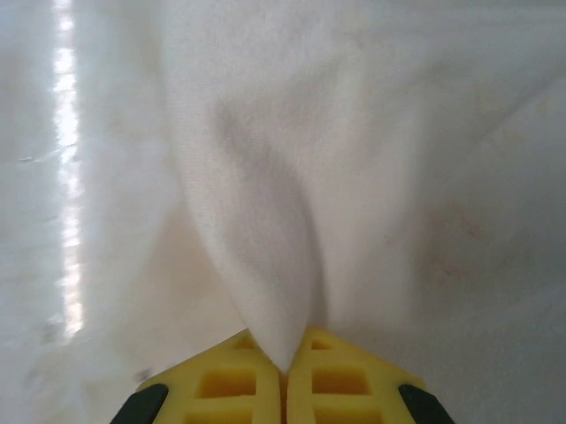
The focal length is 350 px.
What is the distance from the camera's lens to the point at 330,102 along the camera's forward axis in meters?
0.10

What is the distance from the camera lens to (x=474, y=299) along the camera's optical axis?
0.354 ft

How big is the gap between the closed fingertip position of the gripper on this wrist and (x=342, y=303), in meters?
0.02

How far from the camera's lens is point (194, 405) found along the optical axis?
58mm

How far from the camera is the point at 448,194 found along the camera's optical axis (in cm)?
10.3

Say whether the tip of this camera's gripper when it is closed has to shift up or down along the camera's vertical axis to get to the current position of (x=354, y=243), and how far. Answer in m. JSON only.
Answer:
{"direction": "up", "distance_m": 0.027}

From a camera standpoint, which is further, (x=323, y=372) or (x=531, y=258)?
(x=531, y=258)

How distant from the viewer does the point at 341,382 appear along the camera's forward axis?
72mm

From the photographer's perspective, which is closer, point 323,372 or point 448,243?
point 323,372

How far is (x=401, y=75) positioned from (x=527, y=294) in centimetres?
7.9

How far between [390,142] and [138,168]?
0.233ft

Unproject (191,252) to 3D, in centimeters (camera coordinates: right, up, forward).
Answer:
(-2.7, -1.1, 10.1)

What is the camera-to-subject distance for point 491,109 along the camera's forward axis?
100 millimetres

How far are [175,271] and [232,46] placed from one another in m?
0.06

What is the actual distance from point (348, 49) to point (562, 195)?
3.12 inches

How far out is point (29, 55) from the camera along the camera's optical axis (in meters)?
0.09

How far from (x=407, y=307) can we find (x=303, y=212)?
4.4 centimetres

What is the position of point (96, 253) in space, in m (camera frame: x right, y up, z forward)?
(-0.053, -0.011, 0.099)

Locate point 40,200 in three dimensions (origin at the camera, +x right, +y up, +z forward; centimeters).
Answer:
(-6.7, 0.4, 9.6)

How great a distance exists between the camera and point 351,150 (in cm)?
9.7

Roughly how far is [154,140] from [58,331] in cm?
6.3

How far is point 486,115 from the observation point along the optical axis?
10.0 cm

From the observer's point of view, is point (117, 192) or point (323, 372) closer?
point (323, 372)

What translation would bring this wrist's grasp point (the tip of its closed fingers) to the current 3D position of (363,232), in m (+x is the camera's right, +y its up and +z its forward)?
(0.023, 0.030, 0.007)

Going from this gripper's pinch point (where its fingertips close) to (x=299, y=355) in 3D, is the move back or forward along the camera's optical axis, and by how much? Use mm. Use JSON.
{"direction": "back", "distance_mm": 19}
